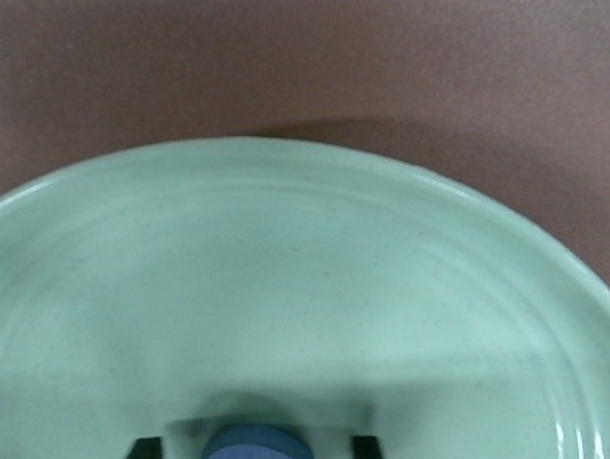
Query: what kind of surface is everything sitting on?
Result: it's a plain, smooth brown surface, probably a tabletop.
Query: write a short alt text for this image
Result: a close-up view from a gripper, looking down at a glossy pale green dish with a round blue object partly in view at the bottom edge.
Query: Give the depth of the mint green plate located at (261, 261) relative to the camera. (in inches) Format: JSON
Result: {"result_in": 5.3}
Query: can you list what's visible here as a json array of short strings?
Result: ["light green plate", "brown surface", "blue rounded object", "two dark gripper fingertips"]
